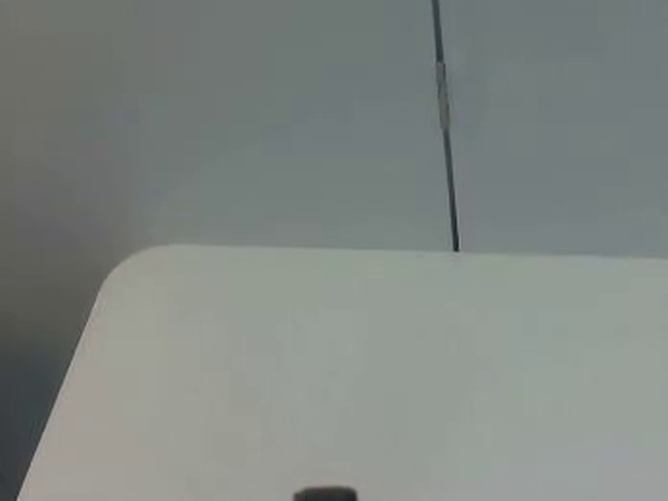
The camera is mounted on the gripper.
Q1. how far the spot at 398,54 from the grey partition wall @ 634,6
Give it in millimeters. Number only.
A1. 120

Q2. how far the spot at 302,212 from the spot at 267,340
Give it in millimeters. Number only.
A2. 80

Q3. how far the spot at 663,398 from the spot at 478,340
Give it in millimeters. Number only.
A3. 108

